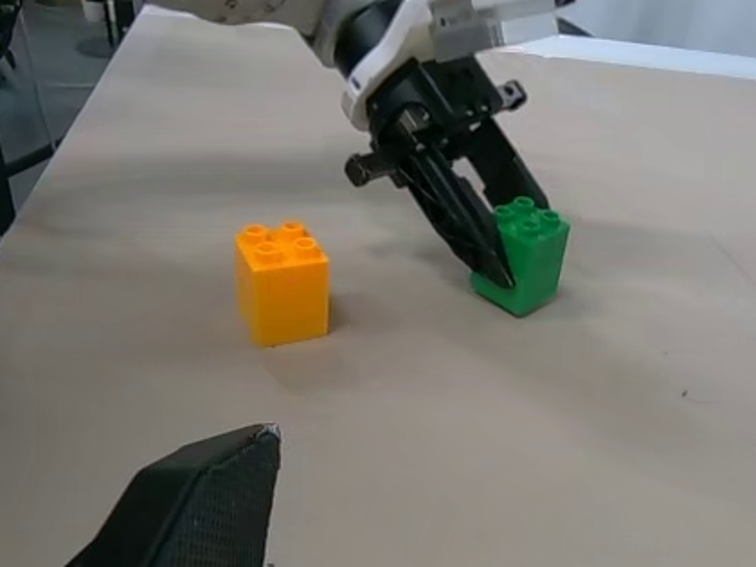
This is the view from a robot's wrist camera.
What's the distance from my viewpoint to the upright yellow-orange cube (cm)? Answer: 28.2 cm
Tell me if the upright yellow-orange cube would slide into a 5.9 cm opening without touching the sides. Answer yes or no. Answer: yes
